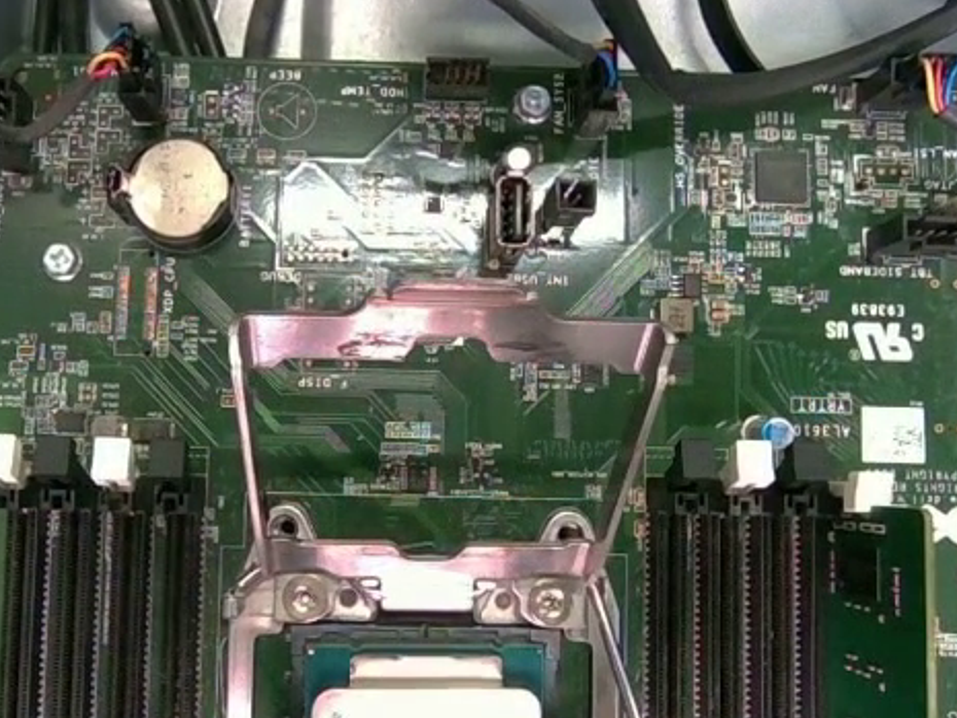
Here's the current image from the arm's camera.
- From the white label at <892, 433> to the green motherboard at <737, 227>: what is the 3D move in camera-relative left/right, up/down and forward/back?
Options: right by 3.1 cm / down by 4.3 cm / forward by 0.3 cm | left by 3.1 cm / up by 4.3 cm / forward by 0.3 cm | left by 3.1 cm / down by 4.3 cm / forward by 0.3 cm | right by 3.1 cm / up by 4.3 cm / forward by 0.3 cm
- left by 3.1 cm / up by 4.3 cm / forward by 0.3 cm
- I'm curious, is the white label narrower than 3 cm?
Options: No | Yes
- Yes
